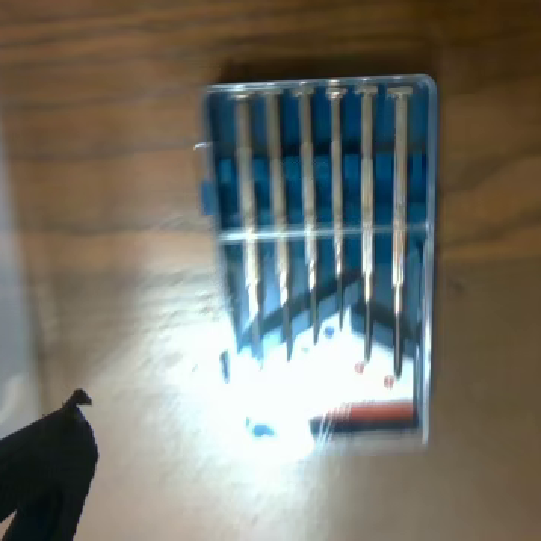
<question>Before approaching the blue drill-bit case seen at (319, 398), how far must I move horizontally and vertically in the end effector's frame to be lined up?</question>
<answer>left: 0.2 centimetres; down: 5.6 centimetres</answer>
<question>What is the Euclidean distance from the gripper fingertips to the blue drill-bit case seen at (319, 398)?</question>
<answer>10.0 centimetres</answer>
